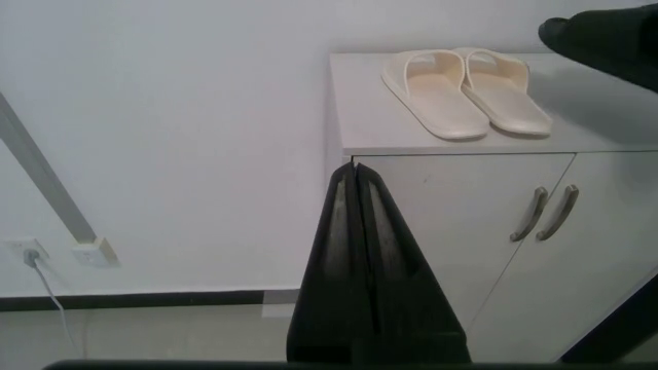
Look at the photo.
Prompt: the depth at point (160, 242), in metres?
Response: Point (160, 242) sits about 0.755 metres away.

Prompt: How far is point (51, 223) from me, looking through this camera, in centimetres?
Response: About 69.7 centimetres.

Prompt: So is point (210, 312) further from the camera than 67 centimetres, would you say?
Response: yes

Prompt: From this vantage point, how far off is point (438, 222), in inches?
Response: 15.1 inches, roughly.

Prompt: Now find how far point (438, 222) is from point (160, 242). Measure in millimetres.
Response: I get 634 millimetres.

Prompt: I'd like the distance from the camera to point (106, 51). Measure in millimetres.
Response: That's 488 millimetres.

